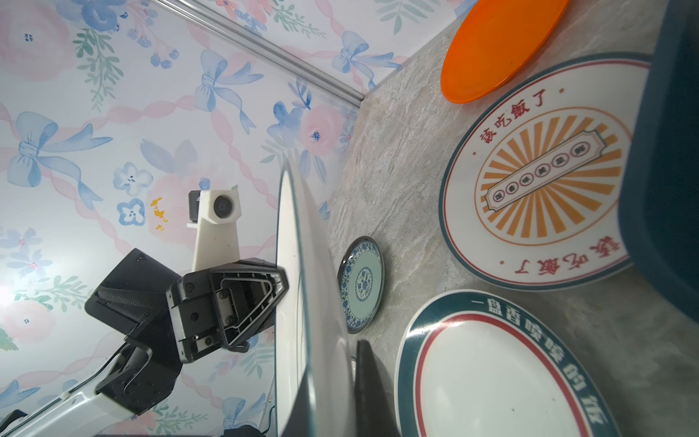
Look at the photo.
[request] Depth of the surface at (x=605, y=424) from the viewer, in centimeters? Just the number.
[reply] 13.6
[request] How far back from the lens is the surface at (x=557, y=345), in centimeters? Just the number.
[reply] 16.2
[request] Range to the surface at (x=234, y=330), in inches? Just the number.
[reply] 8.4
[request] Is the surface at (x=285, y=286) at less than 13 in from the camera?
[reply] Yes
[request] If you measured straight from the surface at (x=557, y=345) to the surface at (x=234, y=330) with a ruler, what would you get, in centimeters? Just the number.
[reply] 24.0
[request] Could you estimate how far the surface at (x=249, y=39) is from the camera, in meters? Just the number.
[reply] 0.632
